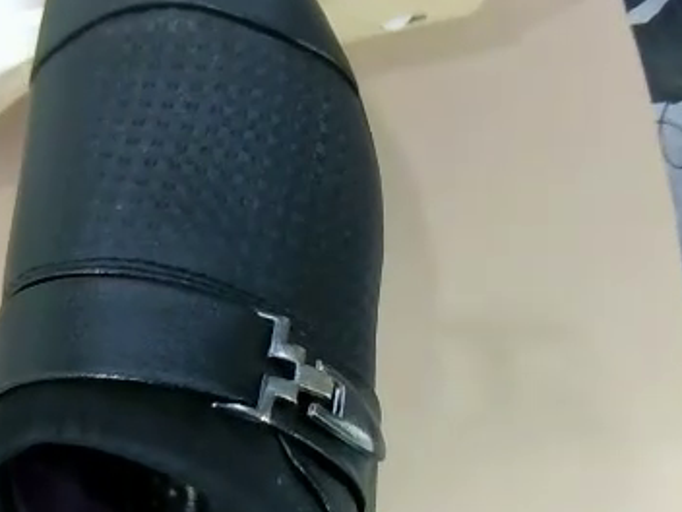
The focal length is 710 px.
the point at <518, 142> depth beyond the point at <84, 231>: 271 mm
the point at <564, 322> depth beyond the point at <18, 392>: 289 mm
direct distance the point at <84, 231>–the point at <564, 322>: 328 mm
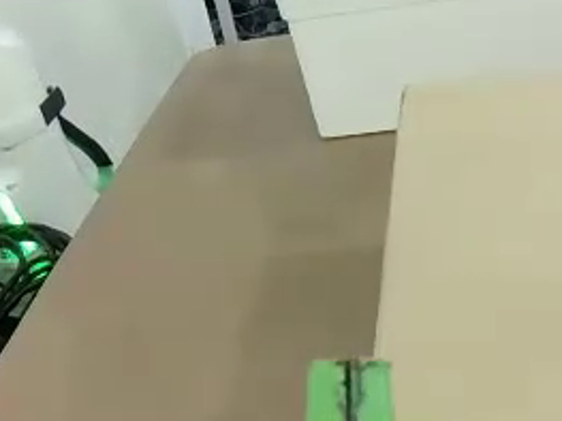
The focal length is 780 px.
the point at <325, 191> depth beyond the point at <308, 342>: 125 mm
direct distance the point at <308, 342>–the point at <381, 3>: 270 mm
